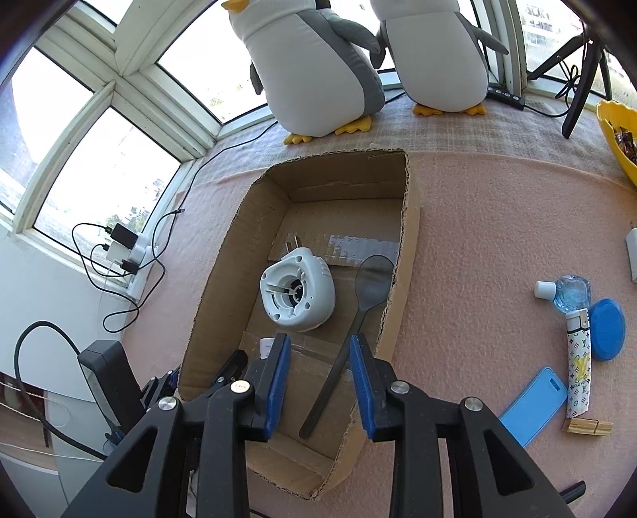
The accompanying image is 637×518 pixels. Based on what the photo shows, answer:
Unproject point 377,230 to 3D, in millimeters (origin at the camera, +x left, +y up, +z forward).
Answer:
(-54, 42, 221)

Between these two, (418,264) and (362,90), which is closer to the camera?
(418,264)

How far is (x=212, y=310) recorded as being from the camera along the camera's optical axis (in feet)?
0.73

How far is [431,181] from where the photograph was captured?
0.712 feet

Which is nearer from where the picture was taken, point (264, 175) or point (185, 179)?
point (264, 175)

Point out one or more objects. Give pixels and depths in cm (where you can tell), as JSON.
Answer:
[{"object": "open cardboard box", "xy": [223, 279], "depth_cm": 23.2}, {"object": "wooden clip", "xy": [587, 427]}, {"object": "metal spoon", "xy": [372, 279], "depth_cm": 20.5}, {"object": "small blue bottle", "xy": [571, 293]}, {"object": "patterned lighter", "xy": [577, 367]}, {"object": "blue flat stand", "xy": [534, 407]}]

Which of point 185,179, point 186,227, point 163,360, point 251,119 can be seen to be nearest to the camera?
point 163,360

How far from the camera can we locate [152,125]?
1.420 feet

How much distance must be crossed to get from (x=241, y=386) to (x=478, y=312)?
0.17 meters

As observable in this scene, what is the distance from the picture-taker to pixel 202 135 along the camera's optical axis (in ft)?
1.71

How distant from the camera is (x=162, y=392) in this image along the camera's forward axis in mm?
193

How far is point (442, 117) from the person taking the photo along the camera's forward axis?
0.799 ft

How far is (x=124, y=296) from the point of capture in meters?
0.42

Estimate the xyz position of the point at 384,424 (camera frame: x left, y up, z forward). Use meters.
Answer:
(-0.020, -0.045, 0.064)

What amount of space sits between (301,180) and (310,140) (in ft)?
0.47

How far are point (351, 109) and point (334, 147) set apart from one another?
61 mm

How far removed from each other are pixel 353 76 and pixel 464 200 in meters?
0.21

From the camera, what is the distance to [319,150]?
0.32 meters
